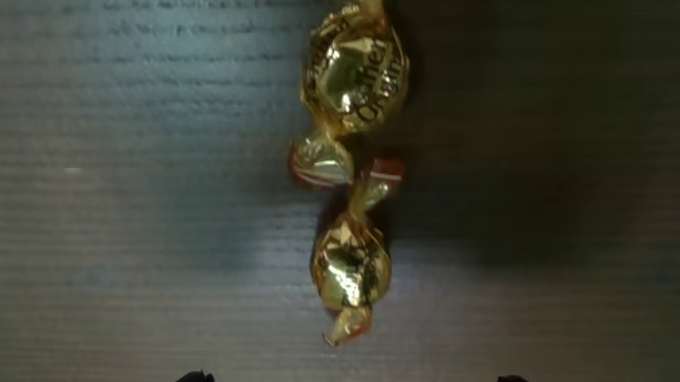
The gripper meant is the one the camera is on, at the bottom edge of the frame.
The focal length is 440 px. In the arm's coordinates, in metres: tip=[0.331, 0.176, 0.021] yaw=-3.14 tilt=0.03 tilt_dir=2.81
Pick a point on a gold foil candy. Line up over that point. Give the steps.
Gold foil candy: at (352, 265)
Going straight down, the gripper lands at: (360, 314)
Gap right in the image ≈ -0.002 m
Gap up in the image ≈ 0.016 m
Image right, in the arm's axes = (cos(yaw), sin(yaw)) = (cos(-3.14), sin(-3.14)) = (-1.000, -0.002)
Image up, in the arm's axes = (-sin(yaw), cos(yaw)) = (0.002, -1.000)
Move = gap right * image right + gap up * image up = -0.002 * (-1.000, -0.002) + 0.016 * (0.002, -1.000) = (0.002, -0.016) m
New position = tip + move = (0.331, 0.176) + (0.002, -0.016) = (0.333, 0.160) m
Distance to move = sqrt(0.002^2 + (-0.016)^2) = 0.016 m
Lined up already (within 0.02 m)? 0.016 < 0.02, so yes
